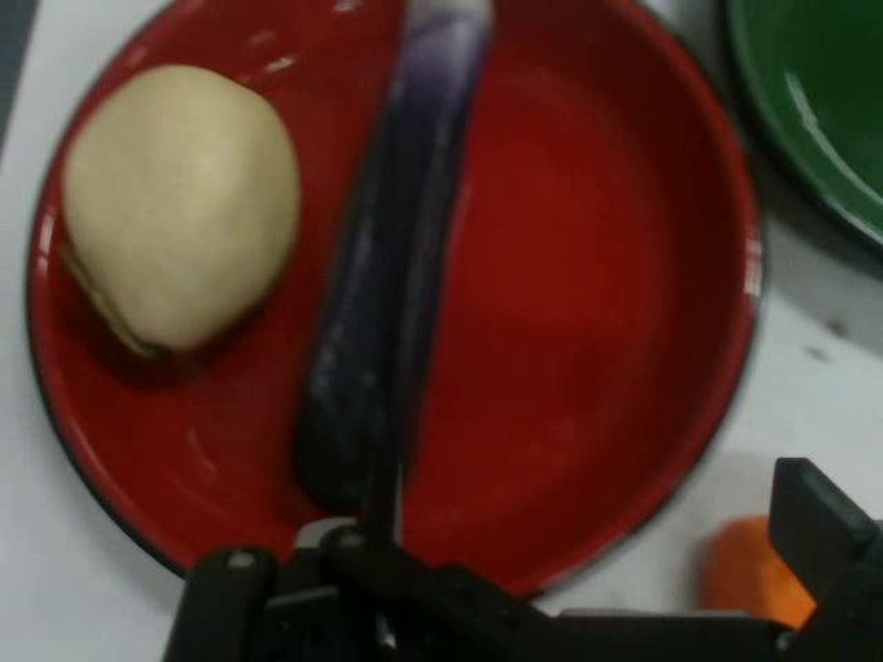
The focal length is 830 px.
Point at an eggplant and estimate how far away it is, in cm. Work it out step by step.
Pixel: (393, 262)
Endpoints: (340, 243), (443, 263)
Span in the image = √((443 − 340)² + (263 − 243)²) = 105 px
Actual span ≈ 3.6 cm
Distance from the camera = focal length × actual span ÷ span in the image = 830 × 3.6 ÷ 105 = 28.5 cm
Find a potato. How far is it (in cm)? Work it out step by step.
Pixel: (178, 207)
Endpoints: (77, 283), (282, 124)
Span in the image = √((282 − 77)² + (283 − 124)²) = 259 px
Actual span ≈ 8.5 cm
Distance from the camera = focal length × actual span ÷ span in the image = 830 × 8.5 ÷ 259 = 27.2 cm
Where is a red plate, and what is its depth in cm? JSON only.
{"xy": [593, 277], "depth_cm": 30.0}
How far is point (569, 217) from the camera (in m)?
0.31
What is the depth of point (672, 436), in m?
0.26
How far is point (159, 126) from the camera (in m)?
0.26
